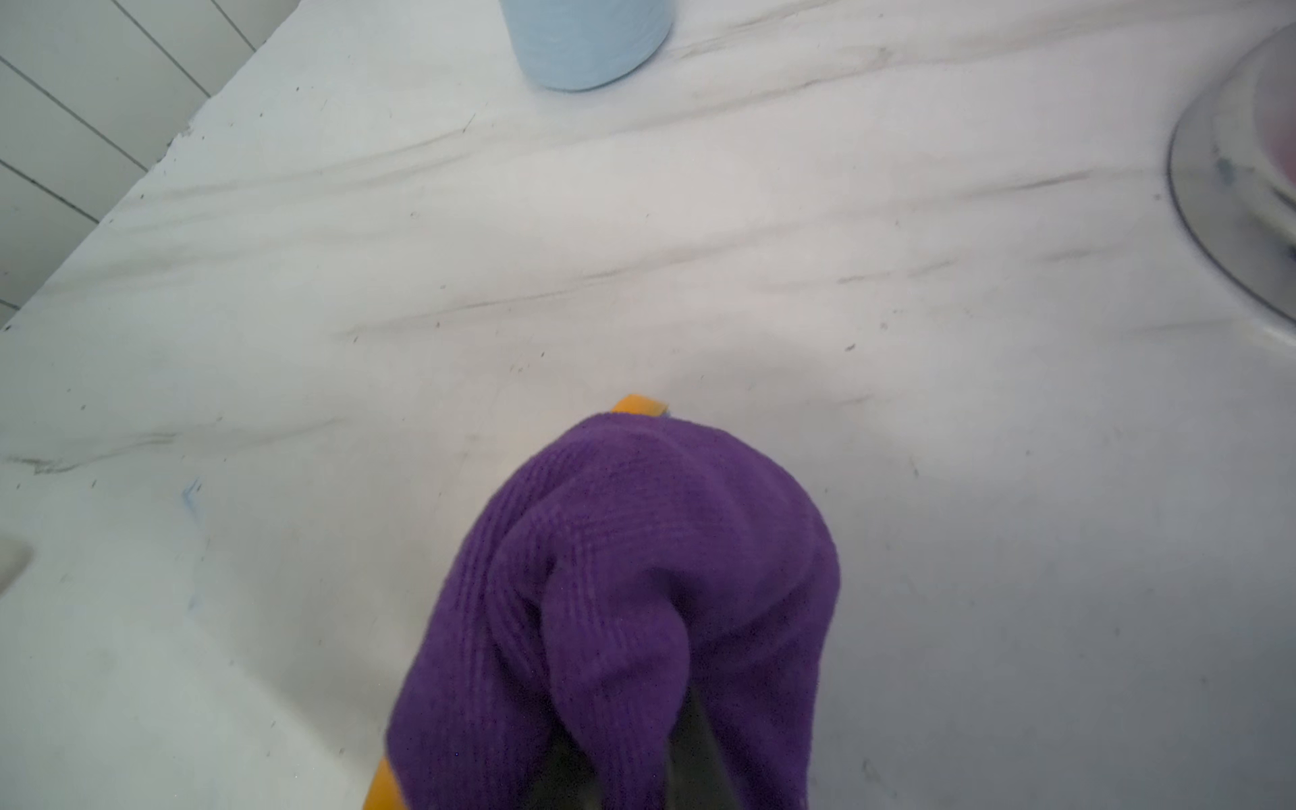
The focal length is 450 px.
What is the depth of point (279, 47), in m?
0.38
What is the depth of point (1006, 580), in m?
0.14
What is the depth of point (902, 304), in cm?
18.6
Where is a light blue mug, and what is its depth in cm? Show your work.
Position in the image: (585, 42)
Edge pixels: (512, 46), (661, 46)
Span in pixels = 661 − 512 = 149 px
Actual span ≈ 8.9 cm
Distance from the camera = focal length × actual span ÷ span in pixels = 450 × 8.9 ÷ 149 = 26.9 cm
